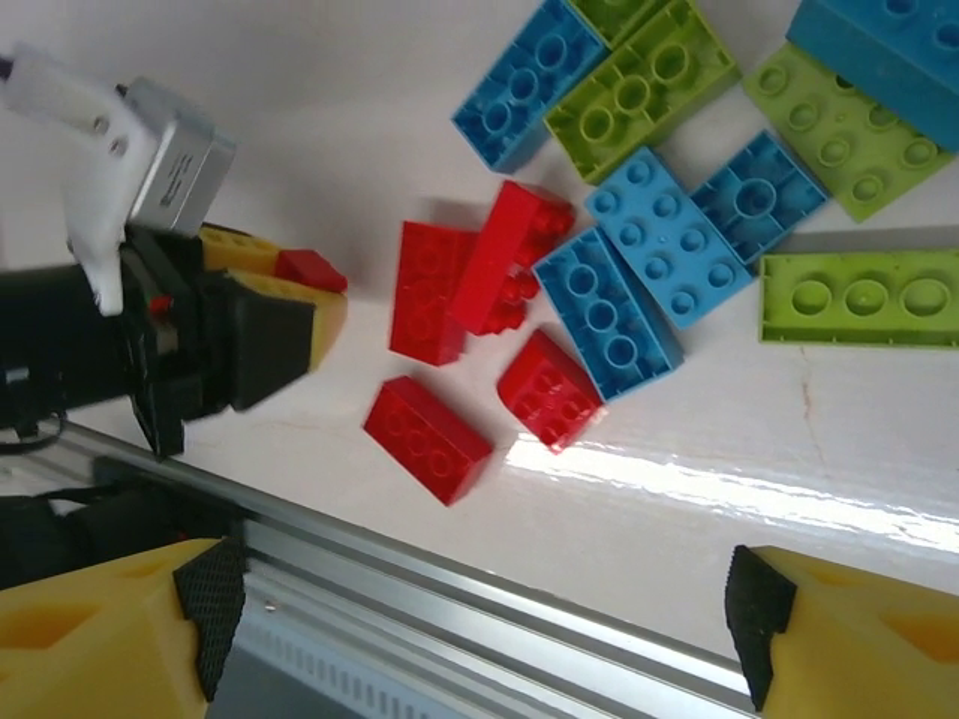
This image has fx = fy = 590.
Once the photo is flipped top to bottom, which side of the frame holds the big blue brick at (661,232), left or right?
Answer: right
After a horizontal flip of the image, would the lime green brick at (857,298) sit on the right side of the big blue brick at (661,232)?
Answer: no
